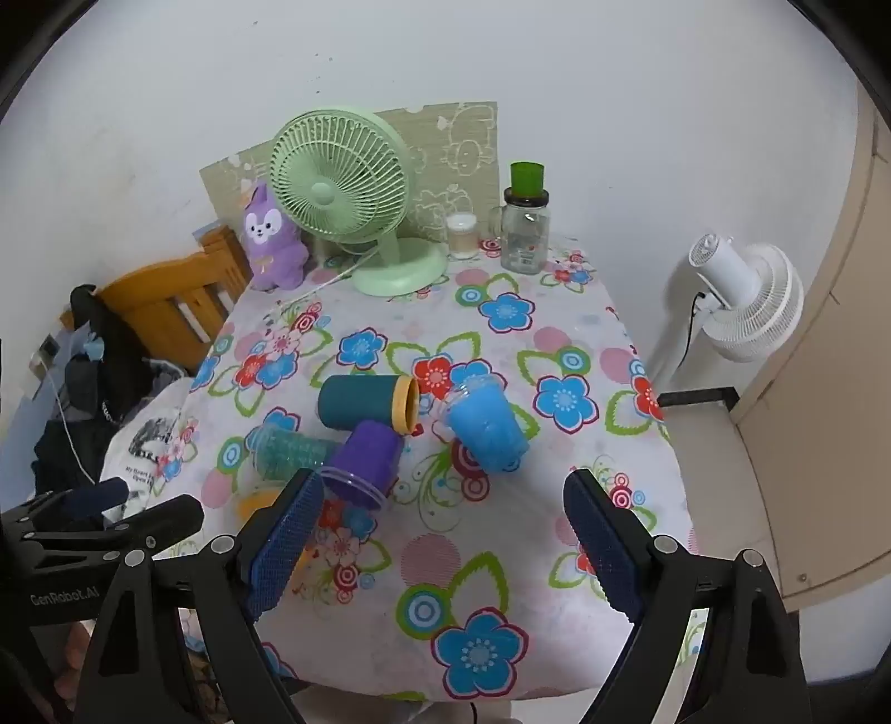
In standard image pixel coordinates, would the check x(the purple toy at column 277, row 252) > x(the blue cup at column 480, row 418) pass?
Options: no | yes

no

A tight bounding box around the blue cup must grow to also include the green desk fan. Which side edge has to be pushed outward, the left or right one?
Options: left | right

left

Once the picture is rotated 180 degrees, which would have the smaller top-origin y pixel value, the purple toy or the blue cup?
Options: the purple toy | the blue cup

the blue cup

Reading the photo right to left like a line of Arabic text, do you come to the purple toy before or after the photo's centre?
Options: before | after

after

Sliding a ruler held flat across the picture from its bottom edge upward, which of the purple toy or the blue cup does the ruler reach first?
Options: the blue cup | the purple toy

the blue cup

After exchanging the positions of the purple toy and the green desk fan, would the camera see the green desk fan as the nearer of the two?
Options: no | yes

no

